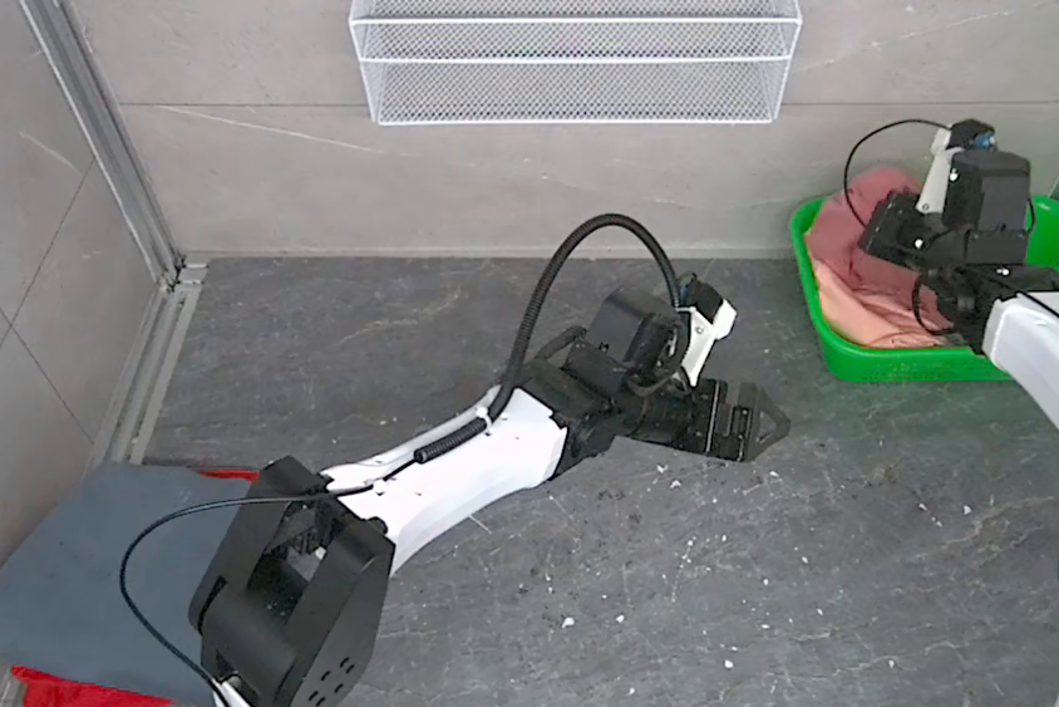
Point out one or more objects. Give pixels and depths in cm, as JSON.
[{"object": "white wire mesh shelf", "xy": [511, 53], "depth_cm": 95.5}]
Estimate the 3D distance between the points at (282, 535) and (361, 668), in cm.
9.2
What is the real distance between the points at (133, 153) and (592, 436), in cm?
78.5
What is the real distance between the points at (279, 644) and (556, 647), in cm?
44.8
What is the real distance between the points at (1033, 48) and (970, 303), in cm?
48.3
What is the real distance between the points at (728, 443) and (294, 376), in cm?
57.3
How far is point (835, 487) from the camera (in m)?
1.009
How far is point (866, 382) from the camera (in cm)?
109.9
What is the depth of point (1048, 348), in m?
0.637
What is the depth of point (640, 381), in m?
0.752
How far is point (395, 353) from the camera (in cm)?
113.9
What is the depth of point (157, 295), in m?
1.255
